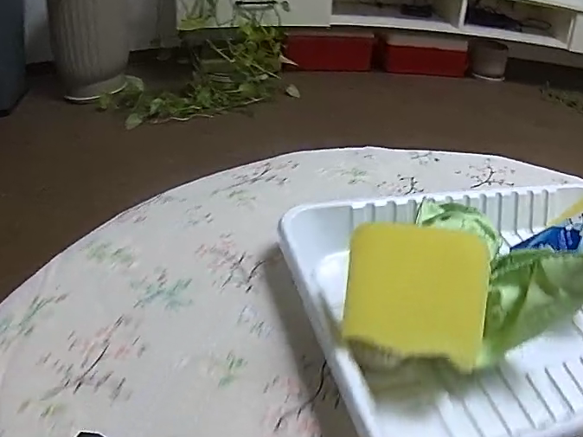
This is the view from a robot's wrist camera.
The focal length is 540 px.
Could you tell me whether the yellow sponge at 418,285 would fit into a gap 100 mm wide? Write 1 for yes and 0 for no.
1

What's the distance to the white tray from the camera position?
about 253 mm

Report the depth value at the yellow sponge at 418,285.
about 238 mm

